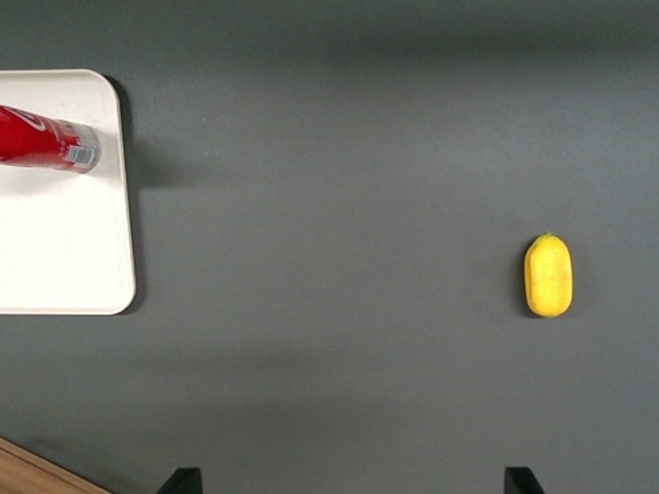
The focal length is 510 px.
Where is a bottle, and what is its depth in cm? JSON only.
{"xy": [11, 136], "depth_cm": 44.4}
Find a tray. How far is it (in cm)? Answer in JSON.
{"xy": [41, 235], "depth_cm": 58.0}
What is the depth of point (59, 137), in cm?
49.3
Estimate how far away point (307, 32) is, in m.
0.531
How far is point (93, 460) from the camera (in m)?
0.630
